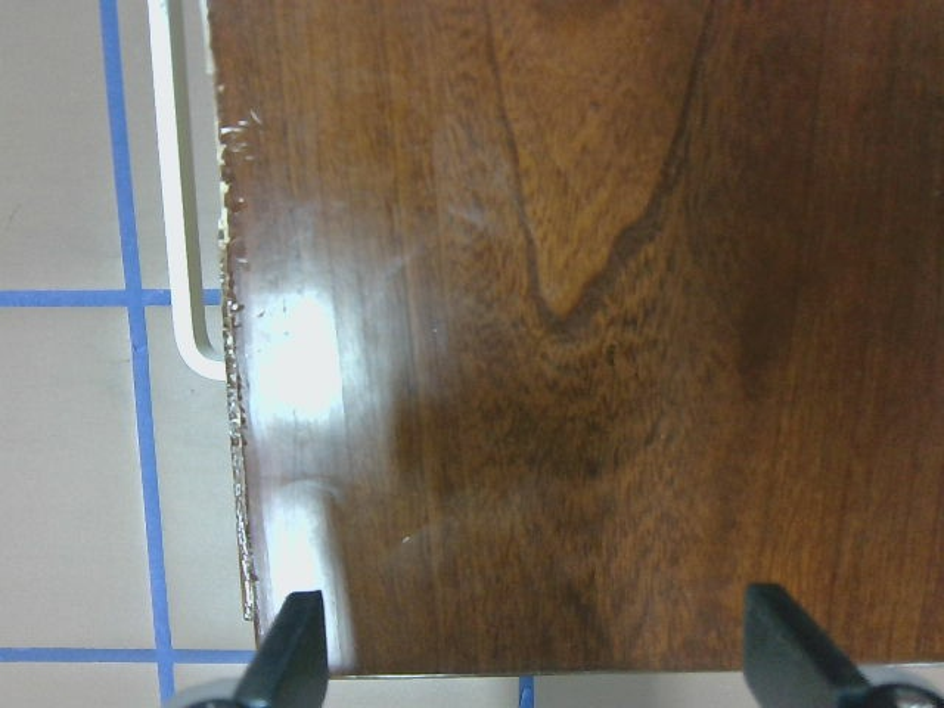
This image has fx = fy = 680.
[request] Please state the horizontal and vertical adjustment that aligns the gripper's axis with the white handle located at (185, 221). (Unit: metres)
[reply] Move 0.125 metres to the left and 0.097 metres up.
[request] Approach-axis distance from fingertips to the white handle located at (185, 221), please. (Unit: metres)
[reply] The white handle located at (185, 221): 0.113 metres.
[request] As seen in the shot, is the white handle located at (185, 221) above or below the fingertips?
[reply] In the shot, the white handle located at (185, 221) is above the fingertips.
